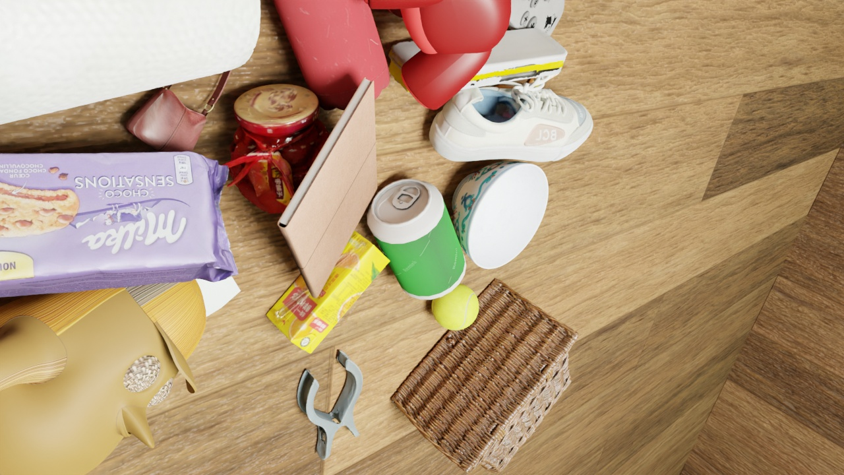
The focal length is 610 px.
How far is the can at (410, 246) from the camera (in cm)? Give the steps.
Opposite edges: (390, 182), (446, 294)
Real size across the view ≈ 14.6 cm
Apparent size = √((446 - 390)² + (294 - 182)²) = 125 px
Distance from the camera = focal length · real size / apparent size = 610 · 14.6 / 125 = 71.2 cm
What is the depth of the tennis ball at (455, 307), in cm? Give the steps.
Opposite edges: (435, 319), (477, 296)
Real size across the view ≈ 6.6 cm
Apparent size = √((477 - 435)² + (319 - 296)²) = 48 px
Distance from the camera = focal length · real size / apparent size = 610 · 6.6 / 48 = 83.9 cm
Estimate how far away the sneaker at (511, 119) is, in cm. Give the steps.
Opposite edges: (431, 123), (593, 123)
Real size across the view ≈ 19.0 cm
Apparent size = 593 - 431 = 162 px
Distance from the camera = focal length · real size / apparent size = 610 · 19.0 / 162 = 71.5 cm
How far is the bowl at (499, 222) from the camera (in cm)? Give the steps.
Opposite edges: (497, 162), (497, 268)
Real size across the view ≈ 13.7 cm
Apparent size = 268 - 162 = 106 px
Distance from the camera = focal length · real size / apparent size = 610 · 13.7 / 106 = 78.8 cm
